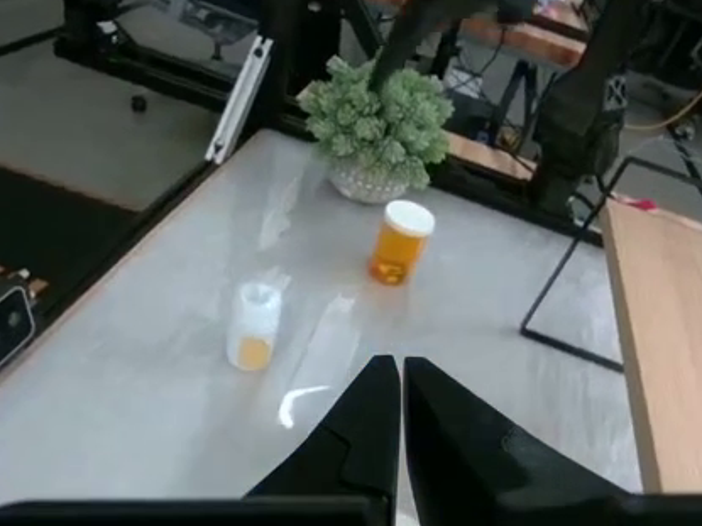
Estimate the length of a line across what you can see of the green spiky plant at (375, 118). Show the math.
Real size ≈ 14.9 cm
Opposite edges: (302, 98), (446, 138)
Apparent size = √((446 − 302)² + (138 − 98)²) = 149 px
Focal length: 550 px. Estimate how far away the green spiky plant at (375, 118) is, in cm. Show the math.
Depth = focal length × real size / apparent size = 550 × 14.9 / 149 = 55.0 cm
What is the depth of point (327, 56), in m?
0.664
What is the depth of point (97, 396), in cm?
34.8
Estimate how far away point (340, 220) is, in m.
0.569
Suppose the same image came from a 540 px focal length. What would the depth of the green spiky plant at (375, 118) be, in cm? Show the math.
Depth = focal length × real size / apparent size = 540 × 14.9 / 149 = 54.0 cm
